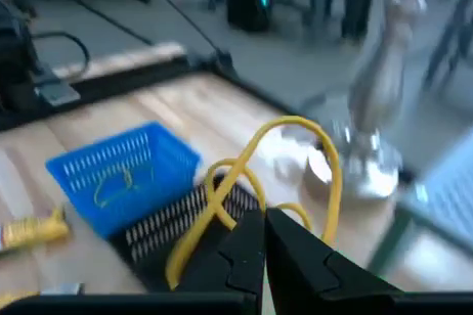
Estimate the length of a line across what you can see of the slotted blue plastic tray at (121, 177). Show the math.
Physical size ~ 15.4 cm
Opposite edges: (71, 203), (181, 140)
Size in the image = sqrt((181 - 71)**2 + (203 - 140)**2) = 127 px
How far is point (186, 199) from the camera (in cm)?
38.1
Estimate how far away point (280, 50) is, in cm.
312.1
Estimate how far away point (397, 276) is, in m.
0.368
